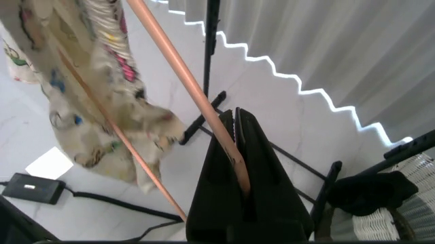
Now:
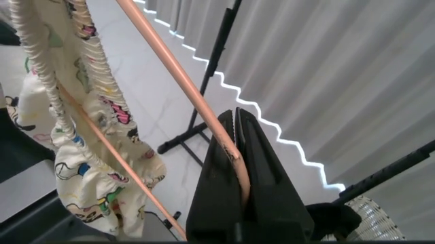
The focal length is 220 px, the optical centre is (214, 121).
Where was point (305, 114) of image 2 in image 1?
[326, 59]
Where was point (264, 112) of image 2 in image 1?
[279, 64]
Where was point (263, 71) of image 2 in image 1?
[267, 20]
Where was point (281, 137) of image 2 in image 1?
[302, 89]
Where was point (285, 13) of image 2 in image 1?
out of view
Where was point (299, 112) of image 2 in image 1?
[318, 58]
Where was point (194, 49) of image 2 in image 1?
[185, 13]
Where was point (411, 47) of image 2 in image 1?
out of view
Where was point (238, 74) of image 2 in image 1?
[241, 29]
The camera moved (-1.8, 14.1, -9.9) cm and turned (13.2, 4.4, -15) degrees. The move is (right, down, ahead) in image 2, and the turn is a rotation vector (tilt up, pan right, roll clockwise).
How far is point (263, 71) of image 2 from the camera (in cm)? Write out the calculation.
In image 1: (267, 20)
Lens distortion: small
Corrected for the turn = (267, 20) rotated by (-13.2, -4.4, 15) degrees = (263, 90)
Disparity in y = 90 - 71 = 19 px
Pixels from centre = 90 - 121 = -31 px
Depth = (focal length × move down - pixels from centre × move ahead) / disparity = (220 × 14.1 - (-31) × (-9.9)) / 19 = (3102 - 306.9) / 19 = 2795.1 / 19 = 147.1 cm
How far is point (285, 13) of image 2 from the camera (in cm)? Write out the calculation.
In image 1: out of view, so can't triangulate
Estimated depth ≈ 123.0 cm
